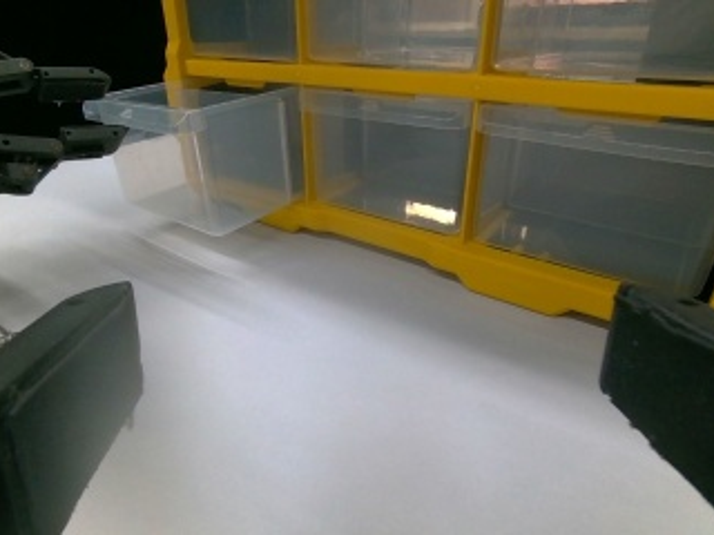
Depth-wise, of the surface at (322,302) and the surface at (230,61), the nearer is the surface at (322,302).
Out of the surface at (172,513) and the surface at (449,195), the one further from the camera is the surface at (449,195).
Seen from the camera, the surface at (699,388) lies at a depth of 77 millimetres.
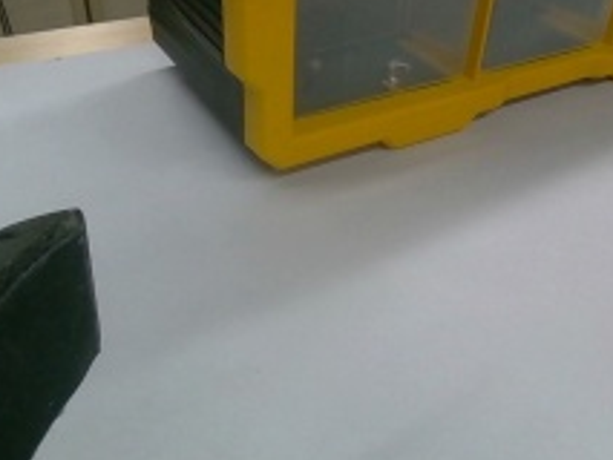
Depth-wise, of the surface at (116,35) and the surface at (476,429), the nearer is the surface at (476,429).
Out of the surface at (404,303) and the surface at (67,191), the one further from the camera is the surface at (67,191).
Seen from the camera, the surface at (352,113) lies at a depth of 301 millimetres.
